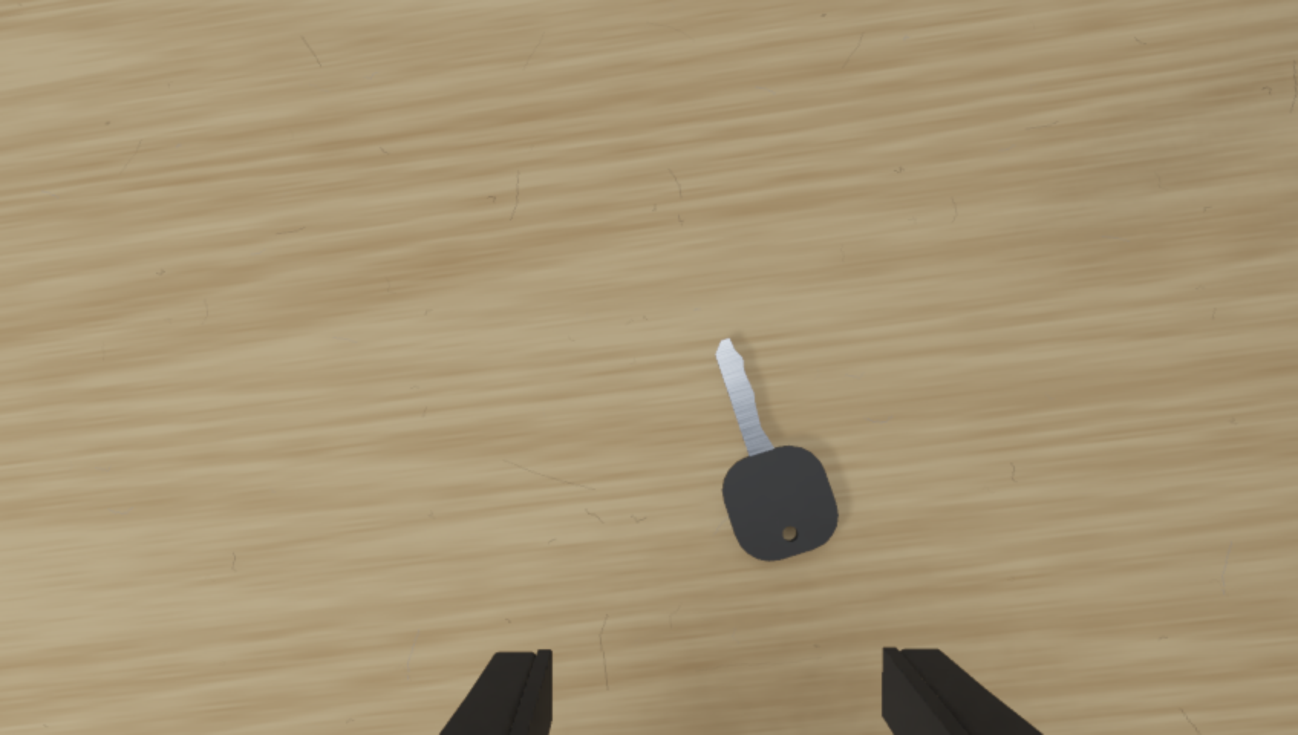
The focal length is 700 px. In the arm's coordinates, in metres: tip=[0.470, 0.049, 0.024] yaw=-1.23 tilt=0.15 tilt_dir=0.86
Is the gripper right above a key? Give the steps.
Key: at (772, 481)
Going straight down, the gripper lands at: (705, 557)
Error right in the picture: about 0.018 m
Error up in the picture: about 0.020 m
Picture right, in the arm's axes = (cos(yaw), sin(yaw)) = (cos(-1.23), sin(-1.23)) = (0.334, -0.942)
Picture up, in the arm's axes = (-sin(yaw), cos(yaw)) = (0.942, 0.334)
Move = error right * picture right + error up * picture up = 0.018 * (0.334, -0.942) + 0.020 * (0.942, 0.334) = (0.025, -0.010) m
Goal = tip + move = (0.470, 0.049) + (0.025, -0.010) = (0.495, 0.039) m
Length of the move = sqrt(0.025^2 + (-0.010)^2) = 0.027 m
Lined up (within 0.02 m)? 0.027 >= 0.02, so no
